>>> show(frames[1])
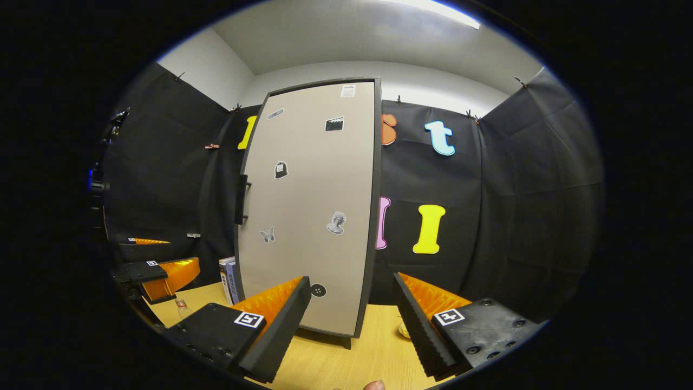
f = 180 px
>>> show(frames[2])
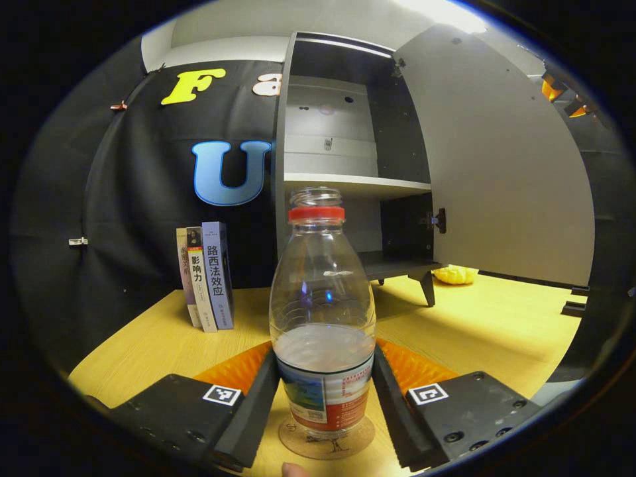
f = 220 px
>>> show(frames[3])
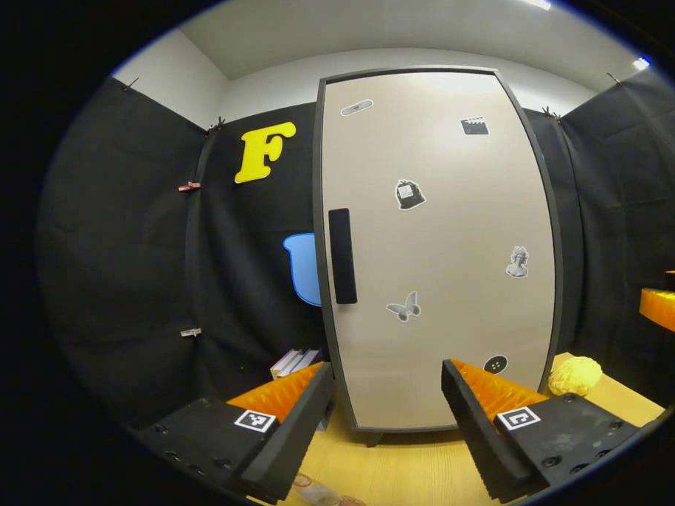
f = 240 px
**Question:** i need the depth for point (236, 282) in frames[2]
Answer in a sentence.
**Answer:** From the lens, point (236, 282) in frames[2] is about 738 mm away.

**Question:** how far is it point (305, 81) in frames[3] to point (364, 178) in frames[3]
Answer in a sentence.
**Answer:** The estimated distance from point (364, 178) in frames[3] to point (305, 81) in frames[3] is 1166 mm.

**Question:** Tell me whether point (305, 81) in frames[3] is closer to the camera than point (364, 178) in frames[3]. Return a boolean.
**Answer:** false

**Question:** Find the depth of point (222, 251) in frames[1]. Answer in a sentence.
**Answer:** The camera sees point (222, 251) in frames[1] at a depth of 780 mm.

